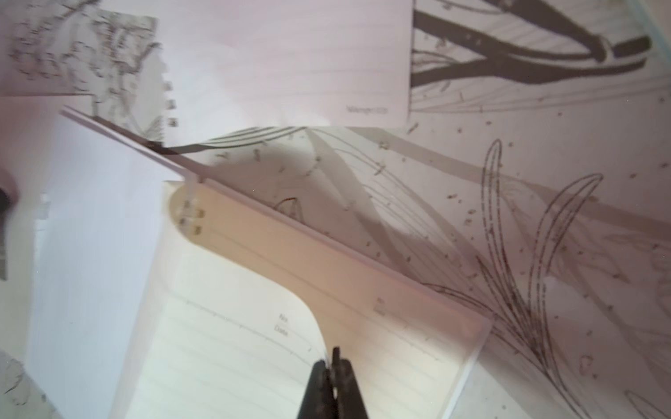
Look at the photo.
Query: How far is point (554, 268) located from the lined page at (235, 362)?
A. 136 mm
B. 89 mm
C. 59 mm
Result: A
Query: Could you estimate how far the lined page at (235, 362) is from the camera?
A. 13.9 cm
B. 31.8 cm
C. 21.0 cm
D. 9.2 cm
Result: A
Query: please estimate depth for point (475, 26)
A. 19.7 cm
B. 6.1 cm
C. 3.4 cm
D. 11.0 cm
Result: D
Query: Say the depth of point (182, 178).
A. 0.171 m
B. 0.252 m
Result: A
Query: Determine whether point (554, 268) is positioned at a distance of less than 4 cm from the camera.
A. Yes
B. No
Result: B
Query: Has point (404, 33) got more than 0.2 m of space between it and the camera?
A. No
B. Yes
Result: A
